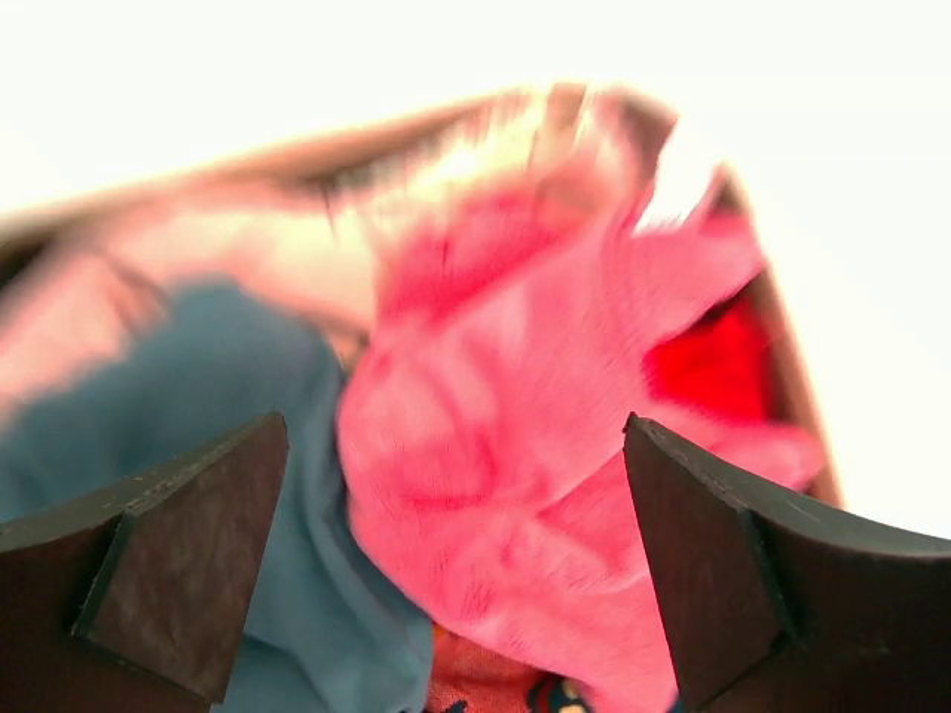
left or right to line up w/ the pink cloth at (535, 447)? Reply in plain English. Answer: To grasp the pink cloth at (535, 447), the jaws have to slide right.
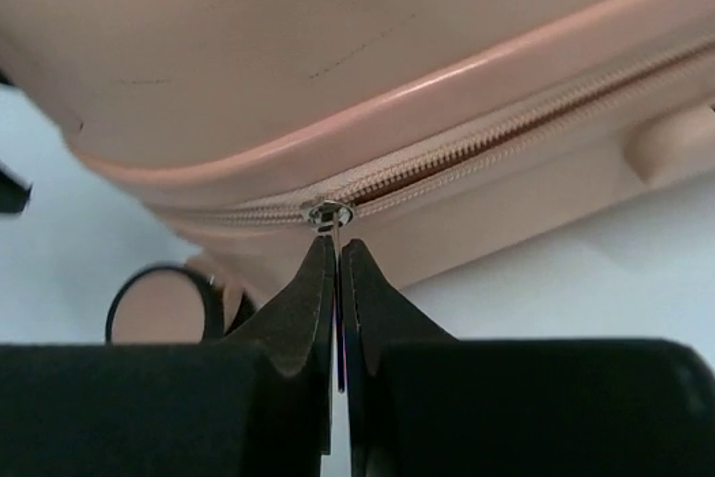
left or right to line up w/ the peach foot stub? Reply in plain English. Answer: To grasp the peach foot stub, the jaws have to slide right.
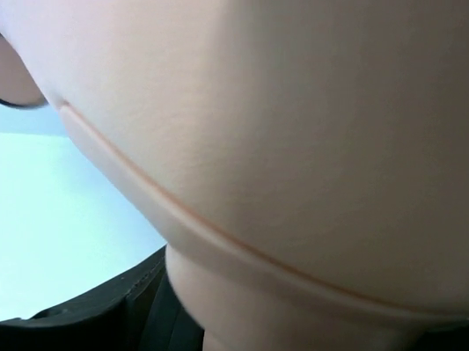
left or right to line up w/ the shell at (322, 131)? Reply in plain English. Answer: To grasp the shell at (322, 131), the jaws have to slide right.
